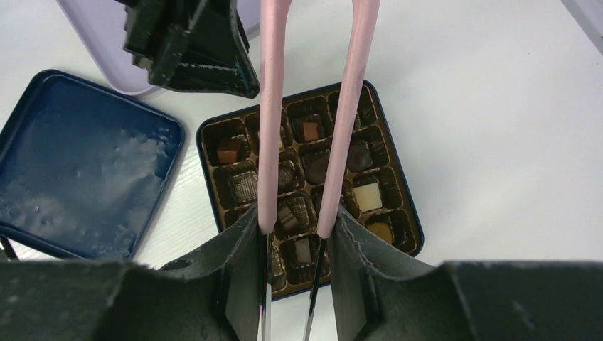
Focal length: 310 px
> What side-to-side motion aligns the claw with the chocolate at (229, 148)?
Left 7.0 cm.
> Distance the end effector must still advance to draw even with the lilac tray at (97, 17)?
28.9 cm.
> Left or right of the gripper: the blue lid at (91, 145)?
Left.
> What's the sideways correction so the jaws line up with the lilac tray at (97, 17)?
Left 24.0 cm.
> Along the tool's pointing axis, how far past the tip is the blue lid at (91, 145)?
16.0 cm.
> Distance the end effector must still advance to draw even with the chocolate at (229, 148)?
13.3 cm.
